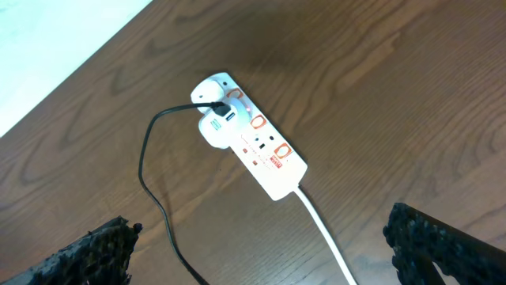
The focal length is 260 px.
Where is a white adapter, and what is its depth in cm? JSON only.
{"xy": [239, 129], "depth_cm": 34.7}
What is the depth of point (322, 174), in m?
0.359
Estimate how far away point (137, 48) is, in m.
0.459
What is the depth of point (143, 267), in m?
0.393
